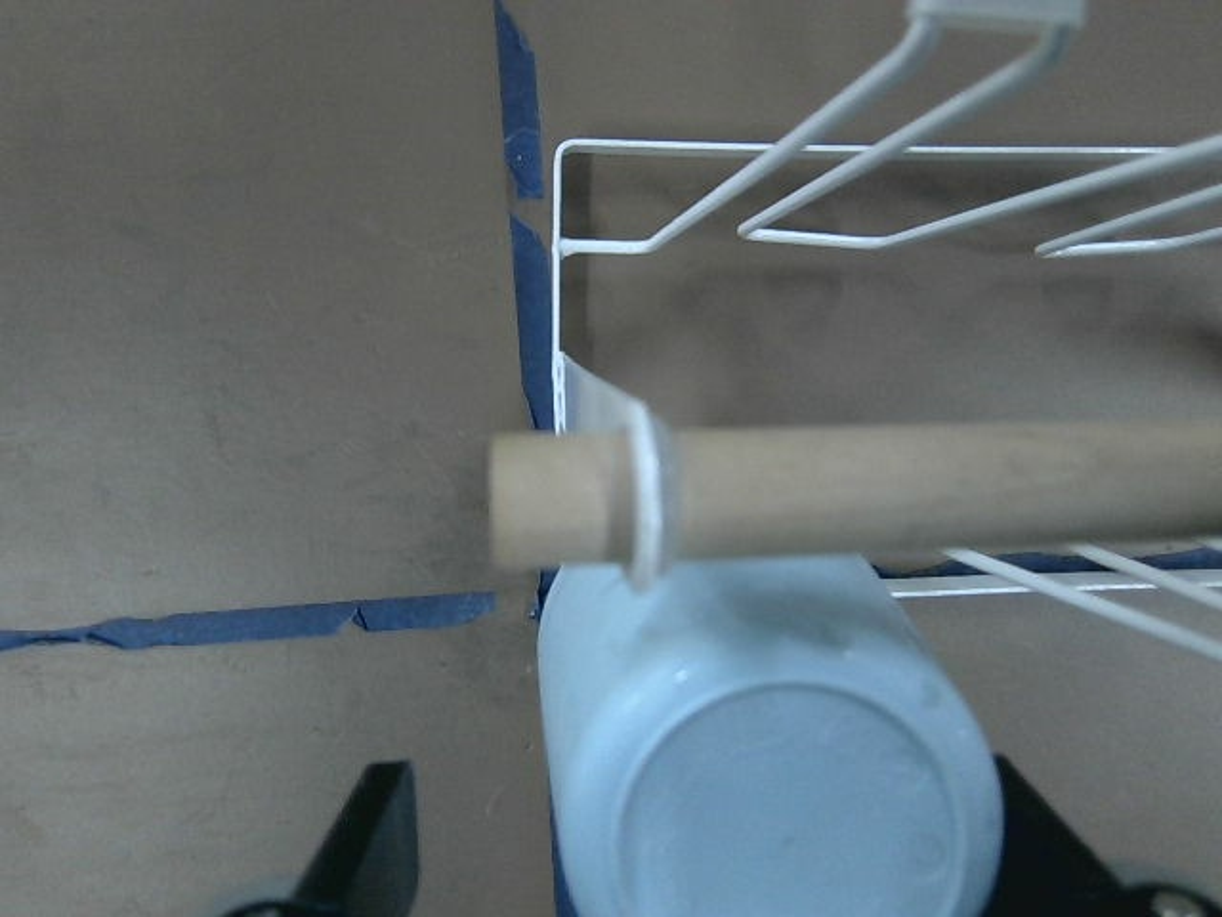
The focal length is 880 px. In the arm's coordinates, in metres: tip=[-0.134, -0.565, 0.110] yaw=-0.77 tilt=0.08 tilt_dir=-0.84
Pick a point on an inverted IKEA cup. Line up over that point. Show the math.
Inverted IKEA cup: pixel (776, 763)
Where the gripper would land: (627, 616)
Gap right in the image ≈ 0.003 m
Gap up in the image ≈ 0.029 m, after correcting for the viewing angle (in raw pixels, the point is below the landing spot)
Image right, in the arm's axes = (cos(yaw), sin(yaw)) = (cos(-0.77), sin(-0.77)) = (0.718, -0.696)
Image up, in the arm's axes = (-sin(yaw), cos(yaw)) = (0.696, 0.718)
Move = gap right × image right + gap up × image up = 0.003 × (0.718, -0.696) + 0.029 × (0.696, 0.718) = (0.022, 0.019) m
New position = tip + move = (-0.134, -0.565) + (0.022, 0.019) = (-0.112, -0.546) m
Length of the move = √(0.022² + 0.019²) = 0.029 m
Lined up before the move (within 0.02 m)? 0.029 ≥ 0.02, so no
